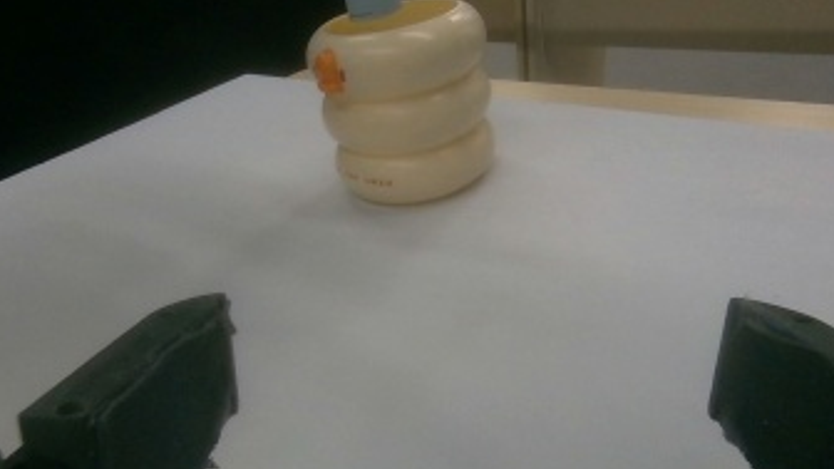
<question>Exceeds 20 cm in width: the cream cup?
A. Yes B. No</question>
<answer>B.</answer>
